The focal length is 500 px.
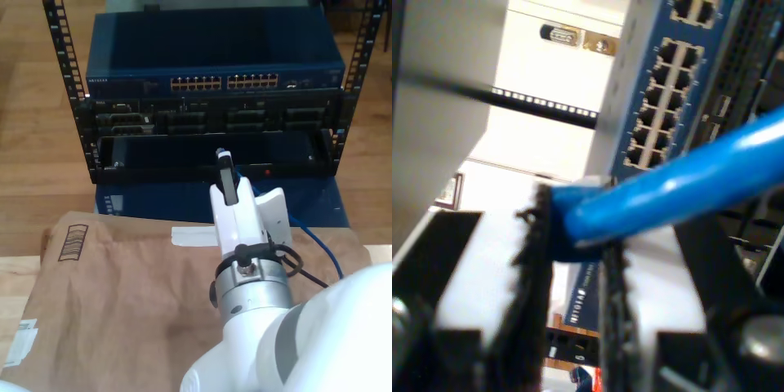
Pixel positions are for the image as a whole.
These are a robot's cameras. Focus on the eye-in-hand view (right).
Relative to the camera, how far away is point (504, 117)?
2446 millimetres

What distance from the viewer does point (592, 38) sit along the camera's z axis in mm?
2266

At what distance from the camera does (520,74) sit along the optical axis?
7.716ft

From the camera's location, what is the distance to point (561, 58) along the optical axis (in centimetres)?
230.7

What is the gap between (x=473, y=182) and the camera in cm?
255.9

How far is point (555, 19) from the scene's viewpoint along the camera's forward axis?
7.424ft

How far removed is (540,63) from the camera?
91.58 inches
